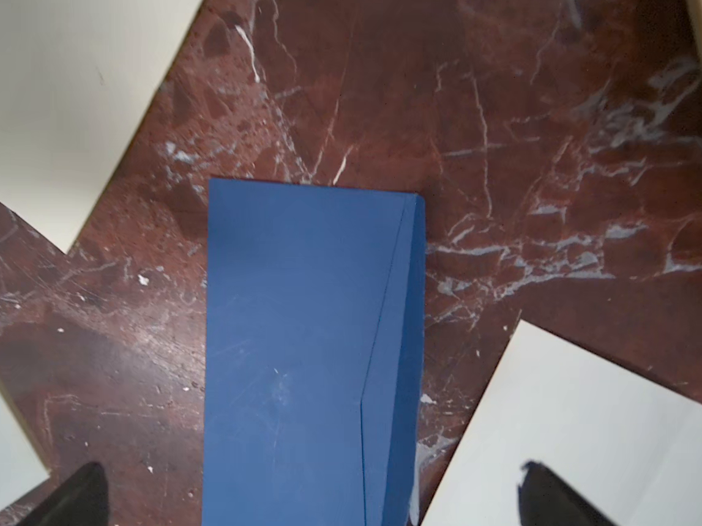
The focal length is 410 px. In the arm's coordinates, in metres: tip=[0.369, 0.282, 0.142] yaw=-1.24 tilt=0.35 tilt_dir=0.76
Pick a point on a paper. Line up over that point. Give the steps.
Paper: pixel (314, 271)
Going straight down, the gripper lands at: (351, 308)
Gap right in the image ≈ -0.020 m
Gap up in the image ≈ 0.019 m
Image right, in the arm's axes = (cos(yaw), sin(yaw)) = (cos(-1.24), sin(-1.24)) = (0.325, -0.946)
Image up, in the arm's axes = (-sin(yaw), cos(yaw)) = (0.946, 0.325)
Move = gap right × image right + gap up × image up = -0.020 × (0.325, -0.946) + 0.019 × (0.946, 0.325) = (0.011, 0.025) m
Target = tip + move = (0.369, 0.282) + (0.011, 0.025) = (0.380, 0.307) m
Distance to move = √(0.011² + 0.025²) = 0.027 m
Lined up before the move (within 0.02 m)? 0.027 ≥ 0.02, so no
